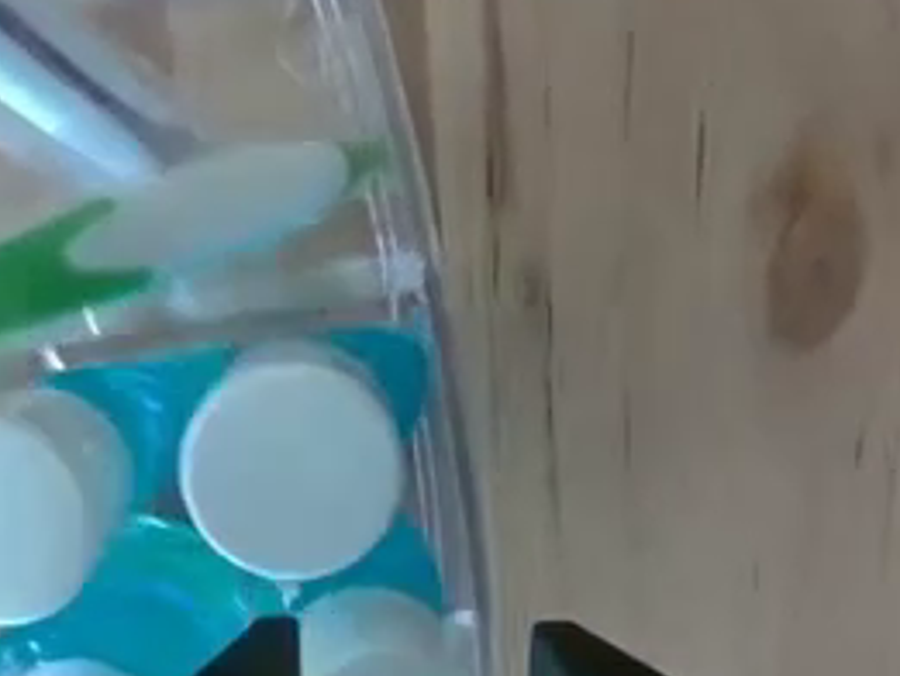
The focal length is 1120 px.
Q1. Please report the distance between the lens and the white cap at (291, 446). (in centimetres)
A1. 11.0 centimetres.

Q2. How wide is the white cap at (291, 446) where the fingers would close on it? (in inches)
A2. 0.9 inches.

